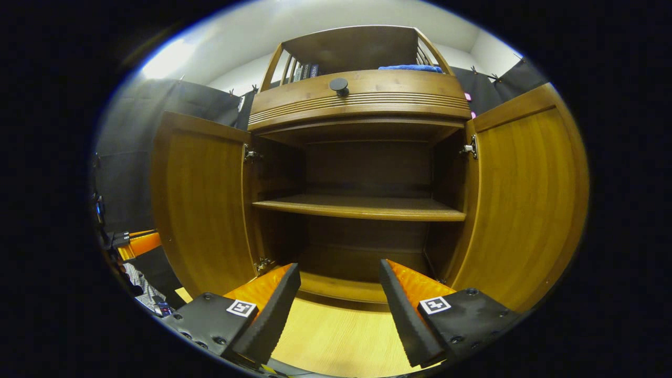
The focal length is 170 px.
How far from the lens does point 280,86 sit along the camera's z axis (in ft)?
1.247

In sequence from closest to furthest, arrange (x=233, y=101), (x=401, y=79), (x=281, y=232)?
(x=401, y=79) < (x=281, y=232) < (x=233, y=101)

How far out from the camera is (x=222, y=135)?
32.5 cm

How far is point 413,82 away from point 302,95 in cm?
28.2

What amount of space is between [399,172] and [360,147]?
0.708 feet

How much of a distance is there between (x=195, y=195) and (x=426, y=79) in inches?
24.01

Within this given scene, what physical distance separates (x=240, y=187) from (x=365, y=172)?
509 millimetres

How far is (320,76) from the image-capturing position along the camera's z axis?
343 millimetres

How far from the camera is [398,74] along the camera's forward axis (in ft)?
0.950

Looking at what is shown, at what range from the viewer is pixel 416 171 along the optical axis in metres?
0.664

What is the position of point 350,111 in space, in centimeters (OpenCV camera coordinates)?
(2.9, -20.3, 32.8)

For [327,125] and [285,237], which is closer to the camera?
[327,125]

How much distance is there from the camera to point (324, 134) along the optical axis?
0.491 metres

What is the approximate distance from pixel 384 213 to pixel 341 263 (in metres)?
0.419

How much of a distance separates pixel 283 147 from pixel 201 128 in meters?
0.358

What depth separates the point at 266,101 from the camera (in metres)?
0.393

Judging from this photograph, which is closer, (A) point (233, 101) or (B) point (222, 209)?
(B) point (222, 209)

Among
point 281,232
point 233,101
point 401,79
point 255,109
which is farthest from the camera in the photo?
point 233,101

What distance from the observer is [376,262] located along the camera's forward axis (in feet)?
2.175

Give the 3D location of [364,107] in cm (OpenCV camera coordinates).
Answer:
(5.9, -21.2, 31.9)

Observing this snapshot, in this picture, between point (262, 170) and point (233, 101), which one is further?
point (233, 101)

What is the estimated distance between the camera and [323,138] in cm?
57.3

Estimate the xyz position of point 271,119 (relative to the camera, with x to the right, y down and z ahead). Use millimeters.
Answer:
(-176, -226, 389)
